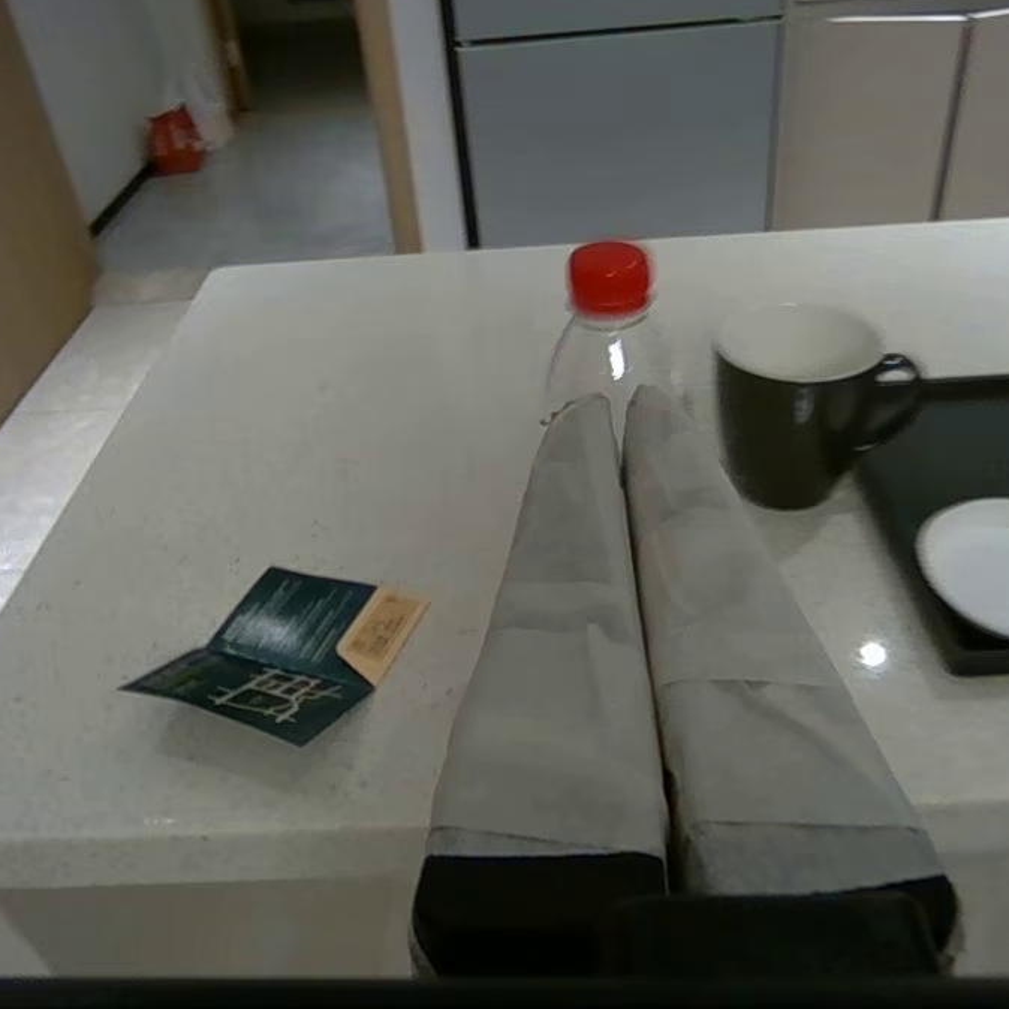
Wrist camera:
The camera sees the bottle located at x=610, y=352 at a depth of 15.0 in.
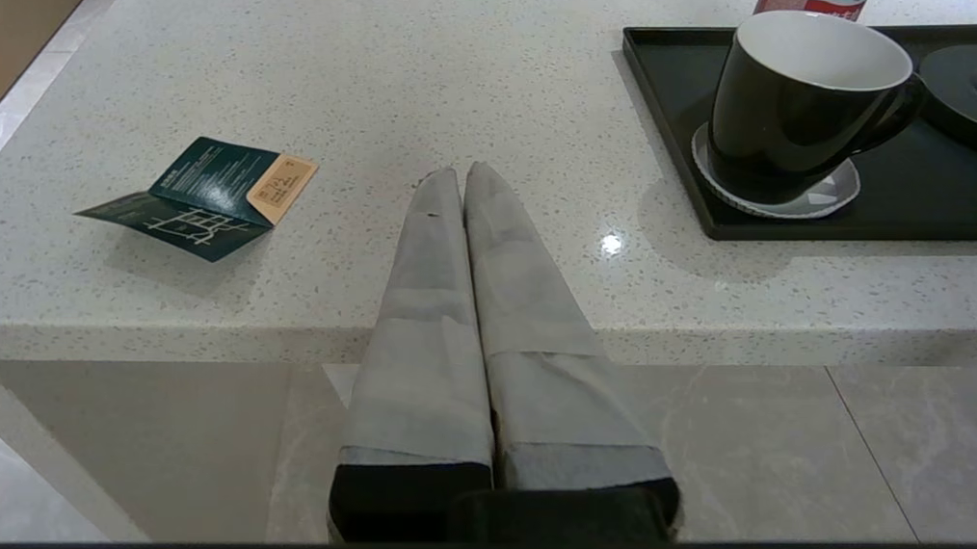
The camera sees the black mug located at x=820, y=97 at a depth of 13.2 in.
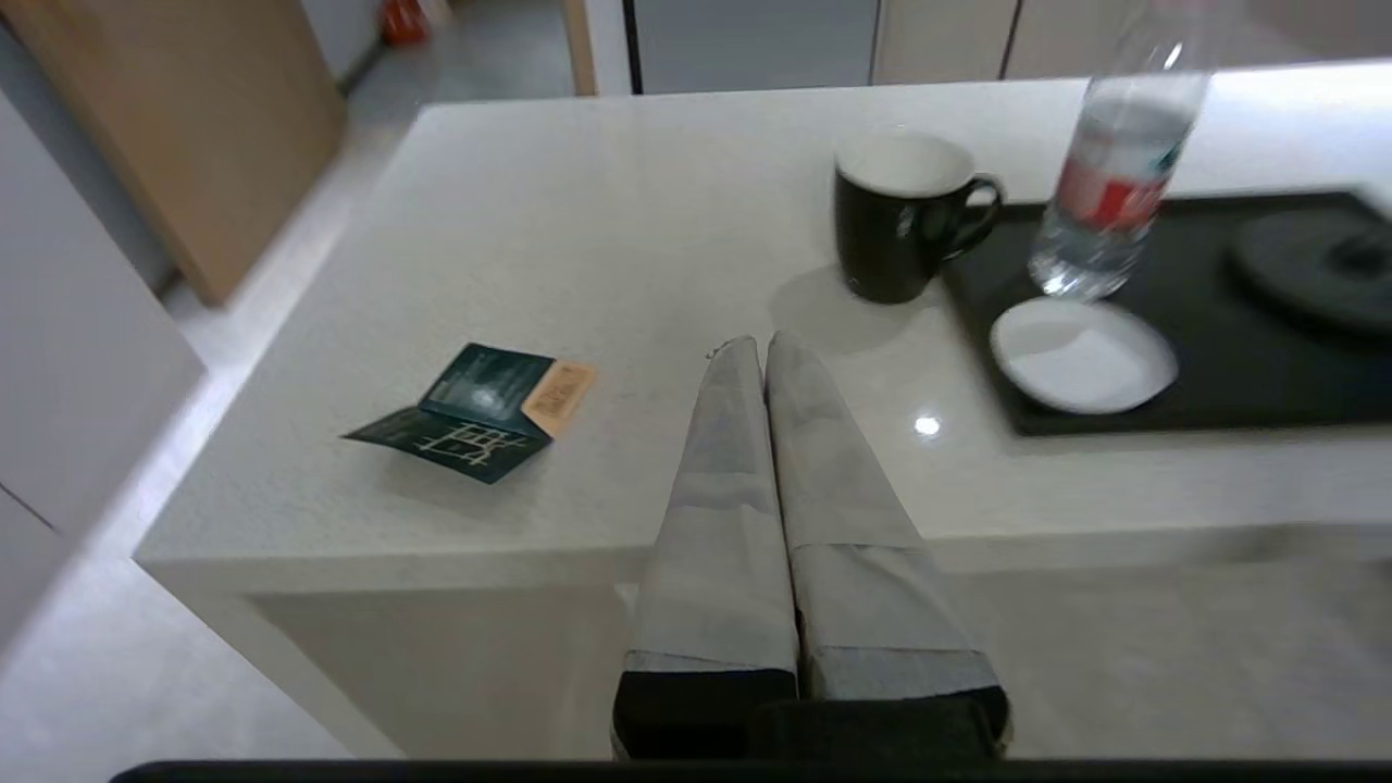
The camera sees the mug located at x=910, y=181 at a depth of 19.1 in.
